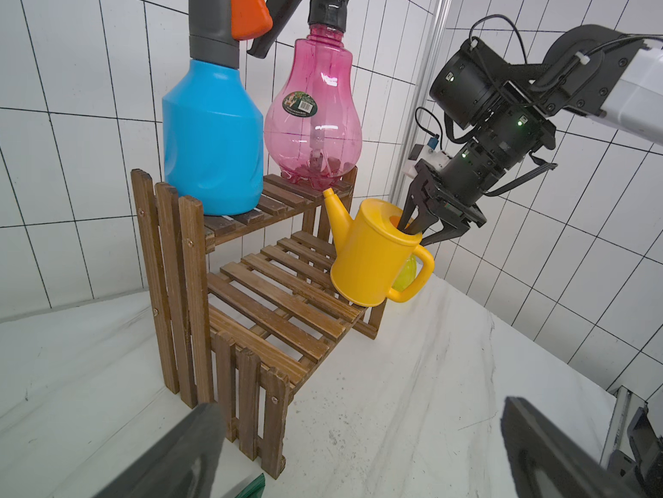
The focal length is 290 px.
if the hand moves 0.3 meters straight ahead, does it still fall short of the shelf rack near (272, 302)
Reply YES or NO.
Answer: NO
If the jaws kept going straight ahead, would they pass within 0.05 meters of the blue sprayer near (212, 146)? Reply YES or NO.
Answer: NO
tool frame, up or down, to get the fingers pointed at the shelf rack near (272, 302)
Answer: down
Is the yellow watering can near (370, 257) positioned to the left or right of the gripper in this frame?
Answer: right
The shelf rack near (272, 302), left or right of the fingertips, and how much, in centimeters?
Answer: left: 10 centimeters
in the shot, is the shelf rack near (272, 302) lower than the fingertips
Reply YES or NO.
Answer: NO
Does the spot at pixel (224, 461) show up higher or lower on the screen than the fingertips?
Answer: lower
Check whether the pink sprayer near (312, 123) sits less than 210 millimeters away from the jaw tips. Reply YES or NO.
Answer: NO
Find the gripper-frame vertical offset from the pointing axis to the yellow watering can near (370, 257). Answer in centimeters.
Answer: down: 8 centimeters
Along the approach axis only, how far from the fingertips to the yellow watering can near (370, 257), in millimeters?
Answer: 248 millimeters
